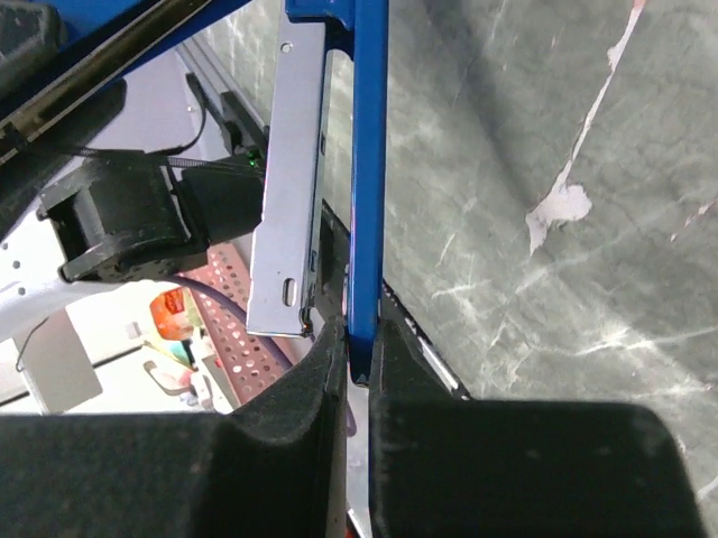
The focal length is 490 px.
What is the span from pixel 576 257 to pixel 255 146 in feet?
0.996

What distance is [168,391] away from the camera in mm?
2976

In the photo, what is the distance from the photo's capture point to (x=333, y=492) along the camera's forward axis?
67mm

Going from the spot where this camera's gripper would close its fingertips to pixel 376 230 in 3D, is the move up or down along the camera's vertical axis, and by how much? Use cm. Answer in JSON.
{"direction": "up", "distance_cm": 2.8}

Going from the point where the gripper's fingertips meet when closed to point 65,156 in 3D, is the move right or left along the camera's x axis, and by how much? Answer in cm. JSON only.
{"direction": "left", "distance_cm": 10.3}

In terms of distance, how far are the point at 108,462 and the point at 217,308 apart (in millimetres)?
623

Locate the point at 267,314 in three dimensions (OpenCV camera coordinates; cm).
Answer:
(-2.6, 1.3, 14.1)

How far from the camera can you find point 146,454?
1.29 inches

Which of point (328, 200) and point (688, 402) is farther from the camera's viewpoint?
point (328, 200)

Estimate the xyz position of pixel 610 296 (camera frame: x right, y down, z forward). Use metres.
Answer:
(0.073, 0.008, 0.136)

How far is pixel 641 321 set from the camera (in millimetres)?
129

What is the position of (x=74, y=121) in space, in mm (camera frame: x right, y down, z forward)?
(-96, -50, 169)

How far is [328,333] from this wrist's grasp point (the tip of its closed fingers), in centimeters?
2.7

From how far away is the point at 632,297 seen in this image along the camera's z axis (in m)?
0.130

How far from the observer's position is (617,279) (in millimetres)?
132

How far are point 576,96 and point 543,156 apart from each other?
0.069 ft

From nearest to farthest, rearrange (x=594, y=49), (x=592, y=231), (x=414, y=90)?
(x=594, y=49)
(x=592, y=231)
(x=414, y=90)

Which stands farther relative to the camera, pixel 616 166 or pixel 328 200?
pixel 328 200

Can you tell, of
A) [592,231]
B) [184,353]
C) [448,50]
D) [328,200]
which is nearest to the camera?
[592,231]

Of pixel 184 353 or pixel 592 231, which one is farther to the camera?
pixel 184 353

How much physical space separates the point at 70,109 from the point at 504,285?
15.8 centimetres

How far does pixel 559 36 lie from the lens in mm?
121

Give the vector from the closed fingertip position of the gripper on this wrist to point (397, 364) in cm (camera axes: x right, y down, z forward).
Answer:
(0.4, 0.2, -4.9)

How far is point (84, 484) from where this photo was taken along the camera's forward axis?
0.032m

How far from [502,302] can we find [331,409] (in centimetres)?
12.3

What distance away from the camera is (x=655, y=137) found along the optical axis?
108 mm

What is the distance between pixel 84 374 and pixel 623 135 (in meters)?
1.043
